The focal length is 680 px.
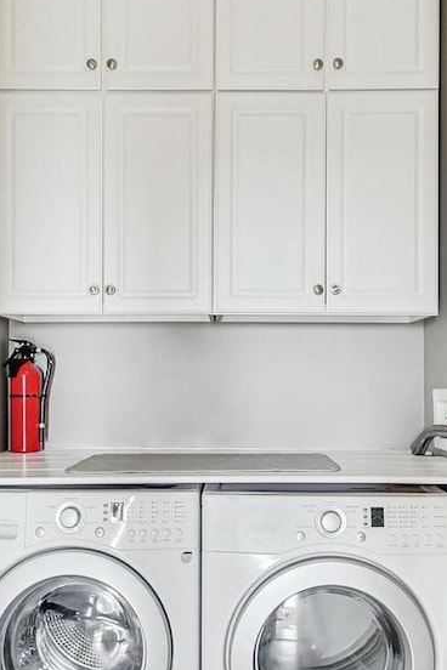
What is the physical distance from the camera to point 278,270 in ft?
7.10

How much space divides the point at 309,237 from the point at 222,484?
836 millimetres

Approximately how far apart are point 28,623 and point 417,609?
3.25ft

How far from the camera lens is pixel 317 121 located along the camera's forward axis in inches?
86.6

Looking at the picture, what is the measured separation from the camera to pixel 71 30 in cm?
222

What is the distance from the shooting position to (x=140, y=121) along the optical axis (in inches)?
86.6

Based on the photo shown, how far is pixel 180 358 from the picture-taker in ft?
8.03

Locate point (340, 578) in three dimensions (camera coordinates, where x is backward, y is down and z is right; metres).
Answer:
(-1.60, 0.60, 0.29)

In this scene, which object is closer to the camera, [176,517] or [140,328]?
[176,517]

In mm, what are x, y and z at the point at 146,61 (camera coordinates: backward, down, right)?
(-2213, -827, -238)

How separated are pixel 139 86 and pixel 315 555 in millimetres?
1501

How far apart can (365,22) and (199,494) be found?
1535mm

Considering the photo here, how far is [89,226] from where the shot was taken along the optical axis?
85.6 inches

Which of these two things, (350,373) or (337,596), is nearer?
(337,596)

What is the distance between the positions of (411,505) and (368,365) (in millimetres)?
840

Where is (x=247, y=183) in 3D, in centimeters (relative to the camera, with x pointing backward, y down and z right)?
(-219, -46, 7)

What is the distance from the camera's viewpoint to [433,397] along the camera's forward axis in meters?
2.31

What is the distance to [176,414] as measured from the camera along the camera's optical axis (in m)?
2.42

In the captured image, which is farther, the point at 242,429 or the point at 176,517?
the point at 242,429

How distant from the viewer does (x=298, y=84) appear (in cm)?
221

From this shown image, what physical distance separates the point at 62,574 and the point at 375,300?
49.0 inches
